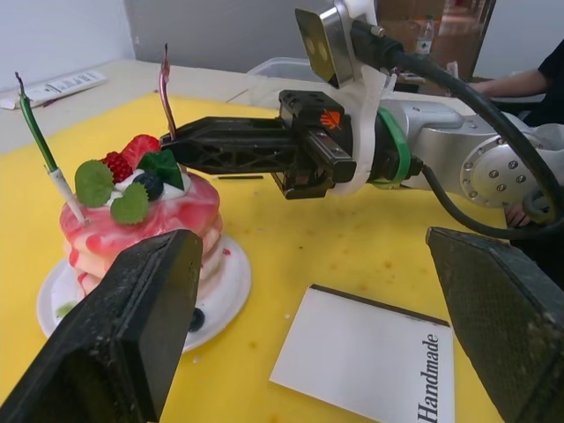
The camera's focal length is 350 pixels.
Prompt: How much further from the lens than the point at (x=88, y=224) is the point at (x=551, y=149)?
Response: 2.0 in

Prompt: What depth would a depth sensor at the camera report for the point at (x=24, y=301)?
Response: 8.3 in

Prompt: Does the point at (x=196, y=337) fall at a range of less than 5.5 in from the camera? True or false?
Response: False

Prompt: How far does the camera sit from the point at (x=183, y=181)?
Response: 7.0 in

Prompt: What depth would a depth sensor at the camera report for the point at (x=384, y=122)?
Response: 8.2 in

